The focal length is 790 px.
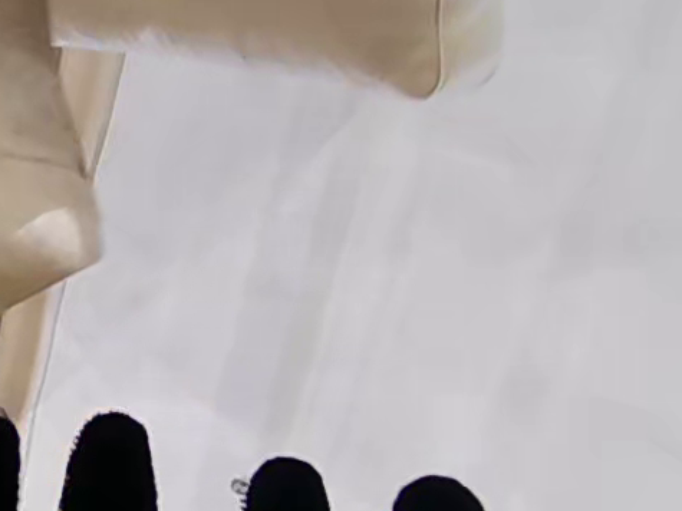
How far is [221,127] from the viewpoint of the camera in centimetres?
53.6

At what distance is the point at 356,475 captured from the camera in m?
0.51

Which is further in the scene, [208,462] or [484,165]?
[208,462]

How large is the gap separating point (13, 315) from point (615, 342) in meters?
0.51

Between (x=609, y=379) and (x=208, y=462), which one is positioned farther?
(x=208, y=462)

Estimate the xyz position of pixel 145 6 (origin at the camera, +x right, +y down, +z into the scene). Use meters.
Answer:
(-0.146, -0.189, 0.584)

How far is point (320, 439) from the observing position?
1.705ft

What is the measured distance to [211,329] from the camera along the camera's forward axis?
1.815 ft

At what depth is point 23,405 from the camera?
693 millimetres

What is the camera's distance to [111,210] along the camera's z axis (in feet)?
1.94

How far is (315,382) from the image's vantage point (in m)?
0.52

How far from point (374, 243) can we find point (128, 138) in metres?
0.21

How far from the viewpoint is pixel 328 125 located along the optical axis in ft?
1.63

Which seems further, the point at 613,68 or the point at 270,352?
the point at 270,352

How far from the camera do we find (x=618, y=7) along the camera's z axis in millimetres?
430

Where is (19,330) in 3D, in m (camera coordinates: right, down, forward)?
(-0.300, 0.071, 0.697)

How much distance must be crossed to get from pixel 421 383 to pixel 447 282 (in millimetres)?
63

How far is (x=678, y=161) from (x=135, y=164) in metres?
0.34

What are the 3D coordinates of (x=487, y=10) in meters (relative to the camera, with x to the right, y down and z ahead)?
(0.072, -0.128, 0.455)

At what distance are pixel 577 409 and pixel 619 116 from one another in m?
0.15

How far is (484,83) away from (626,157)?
7.8cm
